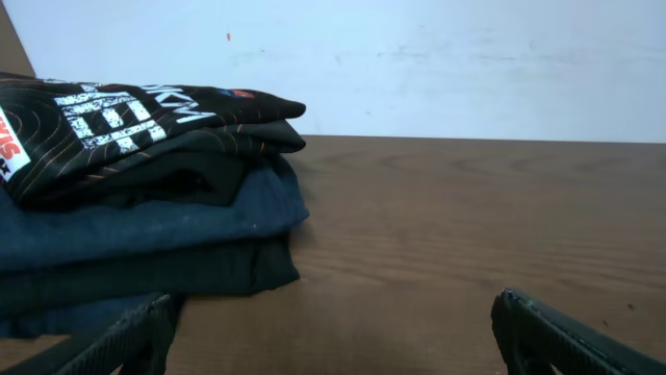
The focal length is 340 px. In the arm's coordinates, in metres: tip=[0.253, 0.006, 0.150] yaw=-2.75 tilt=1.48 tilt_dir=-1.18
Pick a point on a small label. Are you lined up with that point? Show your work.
Small label: at (15, 159)
Spot straight below the gripper: below the picture
Gap right in the picture ≈ -0.211 m
Gap up in the picture ≈ 0.135 m
Picture right, in the arm's axes = (cos(yaw), sin(yaw)) = (cos(-2.75), sin(-2.75)) = (-0.924, -0.382)
Picture up, in the arm's axes = (-sin(yaw), cos(yaw)) = (0.382, -0.924)
Move = gap right × picture right + gap up × picture up = -0.211 × (-0.924, -0.382) + 0.135 × (0.382, -0.924) = (0.247, -0.044) m
Goal = tip + move = (0.253, 0.006) + (0.247, -0.044) = (0.500, -0.038) m
Distance to move = √(0.247² + (-0.044)²) = 0.251 m
Lined up (within 0.02 m)? 0.251 ≥ 0.02, so no
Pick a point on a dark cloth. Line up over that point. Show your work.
Dark cloth: at (75, 125)
Spot straight below the gripper: below the picture
Gap right in the picture ≈ -0.190 m
Gap up in the picture ≈ 0.169 m
Picture right, in the arm's axes = (cos(yaw), sin(yaw)) = (cos(-2.75), sin(-2.75)) = (-0.924, -0.382)
Picture up, in the arm's axes = (-sin(yaw), cos(yaw)) = (0.382, -0.924)
Move = gap right × picture right + gap up × picture up = -0.190 × (-0.924, -0.382) + 0.169 × (0.382, -0.924) = (0.240, -0.084) m
Goal = tip + move = (0.253, 0.006) + (0.240, -0.084) = (0.493, -0.078) m
Distance to move = √(0.240² + (-0.084)²) = 0.254 m
Lined up before moving (within 0.02 m)? 0.254 ≥ 0.02, so no
